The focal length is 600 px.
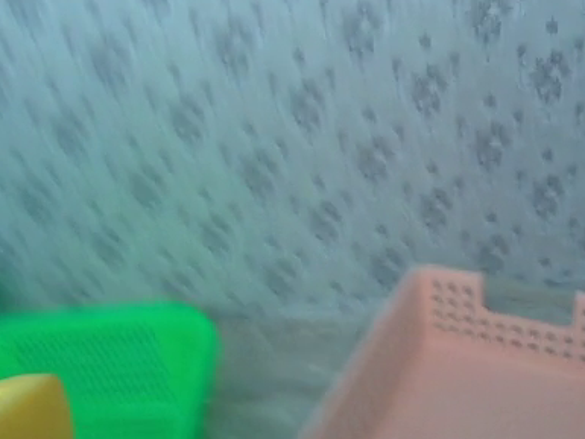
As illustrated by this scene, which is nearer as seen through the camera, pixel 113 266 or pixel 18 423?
pixel 18 423

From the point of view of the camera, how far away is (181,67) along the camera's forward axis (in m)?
0.550

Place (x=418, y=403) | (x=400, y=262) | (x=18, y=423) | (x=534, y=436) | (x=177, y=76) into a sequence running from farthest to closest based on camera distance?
(x=400, y=262)
(x=177, y=76)
(x=418, y=403)
(x=534, y=436)
(x=18, y=423)

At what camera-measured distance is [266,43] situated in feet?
1.748

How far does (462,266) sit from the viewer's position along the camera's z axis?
0.643 m

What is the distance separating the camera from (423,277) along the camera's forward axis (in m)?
0.547

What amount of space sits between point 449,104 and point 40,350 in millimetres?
456

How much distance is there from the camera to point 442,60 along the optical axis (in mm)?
529

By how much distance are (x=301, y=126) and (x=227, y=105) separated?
0.241ft

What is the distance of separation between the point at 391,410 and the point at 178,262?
281 millimetres

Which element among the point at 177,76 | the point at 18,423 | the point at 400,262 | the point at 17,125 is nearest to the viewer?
the point at 18,423

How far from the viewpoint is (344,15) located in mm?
516

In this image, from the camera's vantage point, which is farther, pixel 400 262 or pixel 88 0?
pixel 400 262

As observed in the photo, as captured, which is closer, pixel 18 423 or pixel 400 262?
pixel 18 423

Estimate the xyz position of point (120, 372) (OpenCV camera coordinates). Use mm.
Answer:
(-162, 145, 596)

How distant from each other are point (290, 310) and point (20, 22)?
39.1cm

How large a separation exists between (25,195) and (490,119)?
1.554 feet

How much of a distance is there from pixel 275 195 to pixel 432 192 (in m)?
0.160

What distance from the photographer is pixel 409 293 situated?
0.535m

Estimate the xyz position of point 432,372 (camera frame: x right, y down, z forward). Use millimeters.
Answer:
(128, 140, 544)

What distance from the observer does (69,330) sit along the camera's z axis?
1.926 feet

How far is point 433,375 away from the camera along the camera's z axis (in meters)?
0.540

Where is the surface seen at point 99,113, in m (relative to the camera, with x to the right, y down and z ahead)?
(-0.183, -0.102, 0.579)
